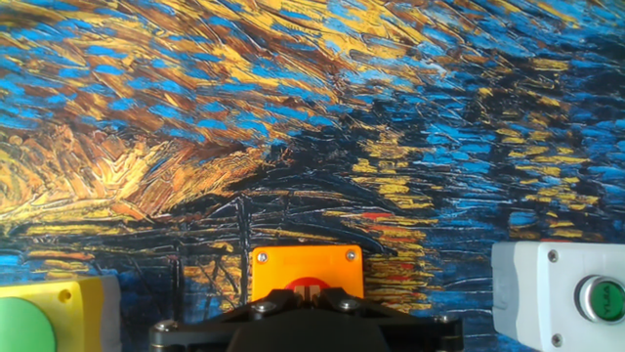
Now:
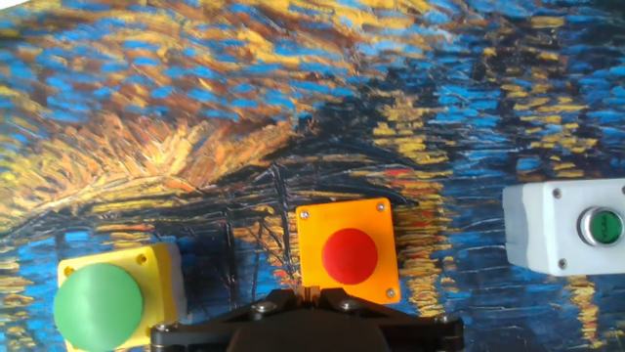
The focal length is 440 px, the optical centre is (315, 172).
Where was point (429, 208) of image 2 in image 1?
[408, 260]
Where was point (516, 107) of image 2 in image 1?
[511, 153]
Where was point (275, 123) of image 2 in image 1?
[245, 149]
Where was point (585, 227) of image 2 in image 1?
[584, 298]
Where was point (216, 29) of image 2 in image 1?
[190, 42]
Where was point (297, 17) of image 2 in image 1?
[280, 36]
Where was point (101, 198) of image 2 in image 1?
[39, 219]
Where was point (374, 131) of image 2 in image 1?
[353, 167]
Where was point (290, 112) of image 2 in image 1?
[262, 139]
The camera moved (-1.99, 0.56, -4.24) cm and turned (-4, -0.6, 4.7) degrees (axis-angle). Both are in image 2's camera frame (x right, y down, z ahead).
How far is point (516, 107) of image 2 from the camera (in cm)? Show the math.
Match in image 1: (511, 153)
Lens distortion: small
Without the rotation = (511, 153) rotated by (4, 0.6, -4.7) degrees = (514, 106)
Parallax in x = 514 − 516 = -2 px, too small to triangulate
Estimated depth ≈ 40.7 cm
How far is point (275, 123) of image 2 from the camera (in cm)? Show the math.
Match in image 1: (245, 149)
Lens distortion: small
Without the rotation = (245, 149) rotated by (4, 0.6, -4.7) degrees = (246, 124)
Parallax in x = 246 − 275 = -29 px
Pixels from centre = 246 − 315 = -69 px
Depth = (focal length × move right − pixels from centre × move ahead) / parallax = (440 × (-1.99) − (-69) × (-4.24)) / (-29) = (-875.6 − 292.56) / (-29) = -1168.16 / (-29) = 40.3 cm
